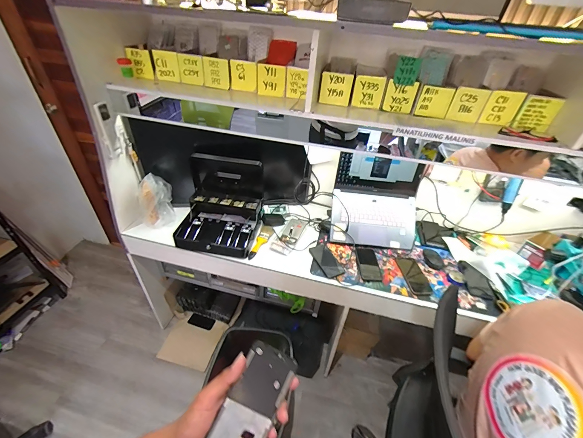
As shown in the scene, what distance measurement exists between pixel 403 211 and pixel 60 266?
1884 millimetres

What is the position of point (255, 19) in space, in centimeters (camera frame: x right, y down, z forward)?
(-11.9, -66.7, 87.7)

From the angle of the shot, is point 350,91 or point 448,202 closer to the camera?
point 350,91

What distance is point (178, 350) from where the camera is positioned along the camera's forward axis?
148.2cm

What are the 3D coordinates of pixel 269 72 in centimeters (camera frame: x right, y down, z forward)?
(-7.1, -46.9, 84.1)

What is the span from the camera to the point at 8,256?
118.2cm

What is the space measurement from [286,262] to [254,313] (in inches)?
18.36

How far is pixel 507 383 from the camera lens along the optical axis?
0.602 metres

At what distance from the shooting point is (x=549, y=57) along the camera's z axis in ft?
2.450

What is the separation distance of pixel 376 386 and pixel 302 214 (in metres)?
1.006

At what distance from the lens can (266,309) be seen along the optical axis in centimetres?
129.3

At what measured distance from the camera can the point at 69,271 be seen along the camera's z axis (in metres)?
1.618

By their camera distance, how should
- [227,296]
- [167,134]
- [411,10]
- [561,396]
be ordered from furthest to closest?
[227,296] → [167,134] → [411,10] → [561,396]

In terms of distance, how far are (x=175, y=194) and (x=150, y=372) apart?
895mm

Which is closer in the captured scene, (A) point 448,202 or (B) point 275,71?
(B) point 275,71

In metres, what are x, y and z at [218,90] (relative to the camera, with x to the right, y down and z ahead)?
(-0.256, -0.450, 0.917)

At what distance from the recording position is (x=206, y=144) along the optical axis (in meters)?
1.115

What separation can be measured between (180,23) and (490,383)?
1.431 metres

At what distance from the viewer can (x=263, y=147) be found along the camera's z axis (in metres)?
1.258

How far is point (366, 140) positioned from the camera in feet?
8.414

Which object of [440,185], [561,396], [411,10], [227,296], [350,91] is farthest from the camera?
[227,296]

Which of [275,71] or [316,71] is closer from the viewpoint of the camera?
[316,71]

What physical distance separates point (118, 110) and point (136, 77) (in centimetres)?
13.3
